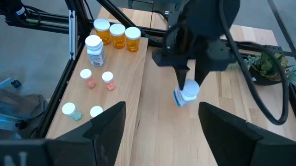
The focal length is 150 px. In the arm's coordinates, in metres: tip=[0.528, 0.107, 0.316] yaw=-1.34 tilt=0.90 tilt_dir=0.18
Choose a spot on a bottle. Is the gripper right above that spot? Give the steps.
Bottle: at (186, 93)
Going straight down, the gripper lands at: (144, 152)
Gap right in the image ≈ 0.091 m
Gap up in the image ≈ 0.115 m
Image right, in the arm's axes = (cos(yaw), sin(yaw)) = (cos(-1.34), sin(-1.34)) = (0.229, -0.973)
Image up, in the arm's axes = (-sin(yaw), cos(yaw)) = (0.973, 0.229)
Move = gap right · image right + gap up · image up = 0.091 · (0.229, -0.973) + 0.115 · (0.973, 0.229) = (0.133, -0.062) m
Target = tip + move = (0.528, 0.107) + (0.133, -0.062) = (0.661, 0.045) m
Length of the move = √(0.133² + (-0.062)²) = 0.147 m
Lined up (within 0.02 m)? 0.147 ≥ 0.02, so no
